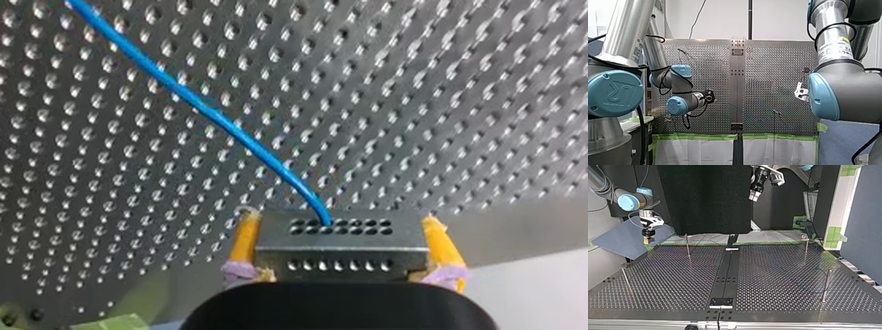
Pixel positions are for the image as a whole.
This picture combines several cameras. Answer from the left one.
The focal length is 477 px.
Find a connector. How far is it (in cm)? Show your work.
Position in the image: (340, 262)
Edge pixels: (256, 246), (426, 246)
Size in pixels = 426 - 256 = 170 px
Real size ~ 4.2 cm
Distance = focal length * real size / size in pixels = 477 * 4.2 / 170 = 11.8 cm
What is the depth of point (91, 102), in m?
0.307
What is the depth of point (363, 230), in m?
0.123
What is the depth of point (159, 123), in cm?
31.5
